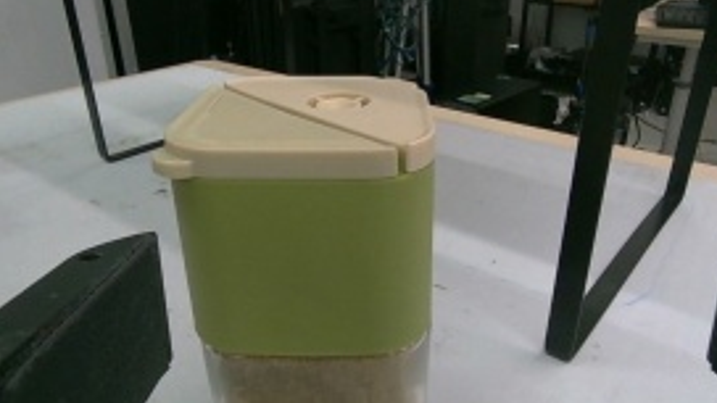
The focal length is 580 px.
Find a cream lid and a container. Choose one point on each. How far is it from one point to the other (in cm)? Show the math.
Cream lid: pixel (275, 127), depth ≈ 12.5 cm
Container: pixel (293, 159), depth ≈ 11.4 cm
Gap in the image plane ≈ 1.0 cm
Depth gap = 12.5 - 11.4 = 1.1 cm
Straight-line distance = √(gap in the image plane² + depth gap²) = √(1.0² + 1.1²) = 1.5 cm
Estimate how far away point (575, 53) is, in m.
2.89
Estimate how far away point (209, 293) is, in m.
0.13
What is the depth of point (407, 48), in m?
2.40
